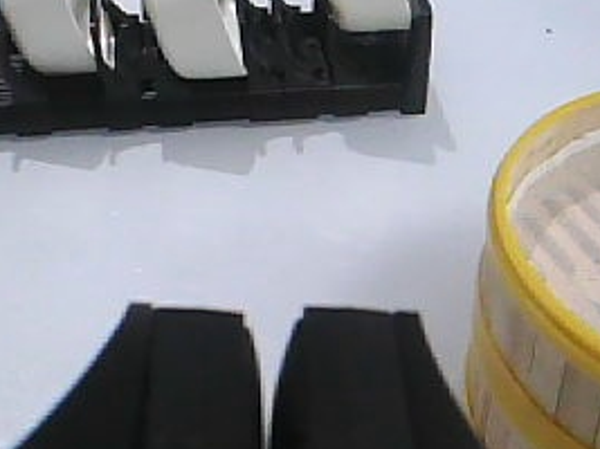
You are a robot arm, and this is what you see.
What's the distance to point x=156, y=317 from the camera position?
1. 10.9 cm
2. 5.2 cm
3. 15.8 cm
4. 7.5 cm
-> 1.
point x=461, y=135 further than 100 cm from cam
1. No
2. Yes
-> 1.
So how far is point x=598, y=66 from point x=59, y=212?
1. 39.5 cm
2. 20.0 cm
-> 1.
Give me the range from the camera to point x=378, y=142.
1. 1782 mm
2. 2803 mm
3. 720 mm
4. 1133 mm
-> 3.
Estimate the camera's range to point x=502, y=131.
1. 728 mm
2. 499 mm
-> 1.
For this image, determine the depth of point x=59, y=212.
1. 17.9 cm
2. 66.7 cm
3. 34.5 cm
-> 2.
